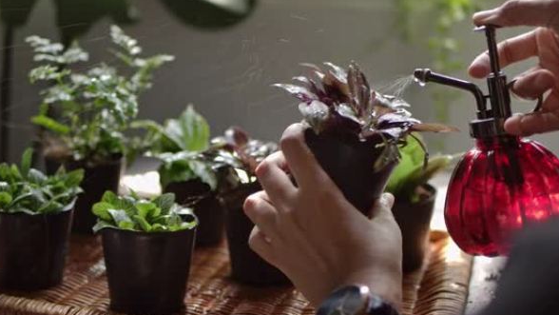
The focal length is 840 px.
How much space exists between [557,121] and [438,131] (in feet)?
0.33

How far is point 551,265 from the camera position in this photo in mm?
510

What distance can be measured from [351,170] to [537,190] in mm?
154

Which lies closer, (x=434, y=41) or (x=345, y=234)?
(x=345, y=234)

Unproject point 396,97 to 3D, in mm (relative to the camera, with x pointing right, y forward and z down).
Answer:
(105, 754, -54)

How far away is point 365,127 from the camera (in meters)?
0.69

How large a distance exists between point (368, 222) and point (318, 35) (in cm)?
28

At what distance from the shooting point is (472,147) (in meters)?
0.75

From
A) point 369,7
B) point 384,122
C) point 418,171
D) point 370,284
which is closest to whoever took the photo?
point 370,284

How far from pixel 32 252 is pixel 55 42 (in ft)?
0.84

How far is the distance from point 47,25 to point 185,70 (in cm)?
19

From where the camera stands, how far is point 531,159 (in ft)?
2.30

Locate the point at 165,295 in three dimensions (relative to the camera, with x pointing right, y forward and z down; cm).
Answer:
(-11, 83, 14)

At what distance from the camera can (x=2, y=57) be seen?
38.7 inches

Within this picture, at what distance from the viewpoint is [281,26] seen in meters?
0.87

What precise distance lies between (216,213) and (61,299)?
224mm

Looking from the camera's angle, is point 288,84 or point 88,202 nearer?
point 288,84

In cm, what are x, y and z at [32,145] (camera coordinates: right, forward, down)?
(-31, 106, -2)

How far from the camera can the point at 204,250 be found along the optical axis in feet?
3.30

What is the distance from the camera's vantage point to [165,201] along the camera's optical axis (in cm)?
85

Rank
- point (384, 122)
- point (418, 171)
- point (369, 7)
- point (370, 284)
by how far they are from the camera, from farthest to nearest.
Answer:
point (369, 7)
point (418, 171)
point (384, 122)
point (370, 284)

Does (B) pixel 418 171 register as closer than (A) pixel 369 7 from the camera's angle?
Yes

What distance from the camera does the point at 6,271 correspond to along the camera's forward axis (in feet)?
2.85
